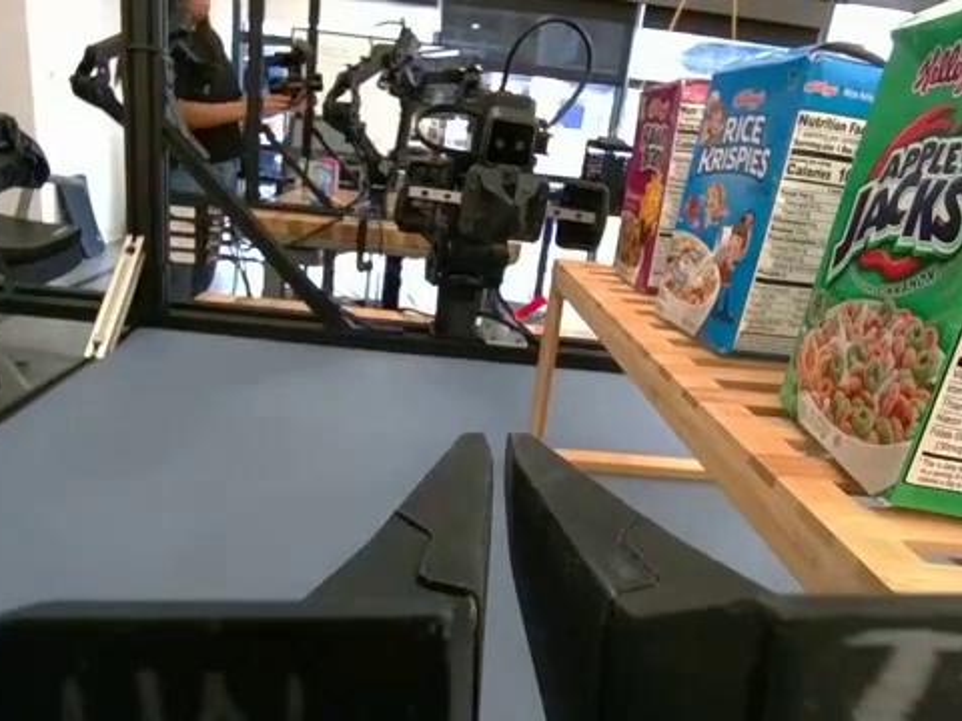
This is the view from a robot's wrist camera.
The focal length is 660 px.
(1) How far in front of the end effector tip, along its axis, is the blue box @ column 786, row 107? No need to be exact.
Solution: 9 inches
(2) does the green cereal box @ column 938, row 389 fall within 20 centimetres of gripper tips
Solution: Yes
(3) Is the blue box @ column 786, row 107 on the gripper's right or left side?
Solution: Right
